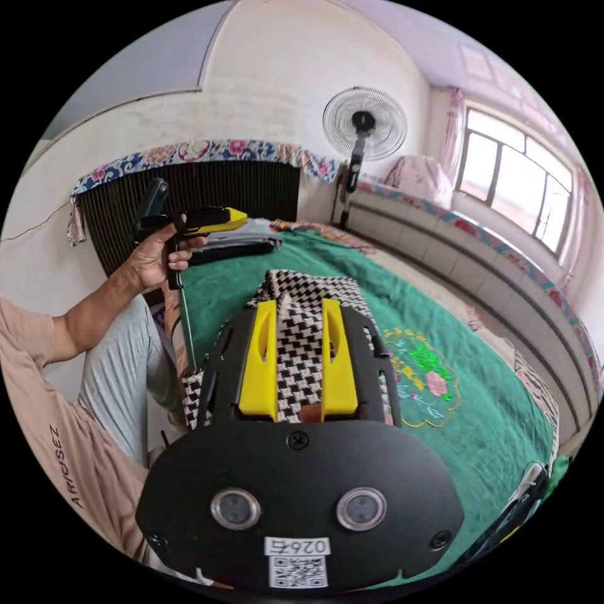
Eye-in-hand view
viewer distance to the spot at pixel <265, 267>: 753 millimetres
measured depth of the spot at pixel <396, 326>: 561 millimetres
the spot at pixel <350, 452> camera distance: 41 millimetres
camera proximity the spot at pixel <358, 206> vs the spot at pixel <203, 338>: the spot at pixel <203, 338>
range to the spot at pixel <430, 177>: 1597 millimetres
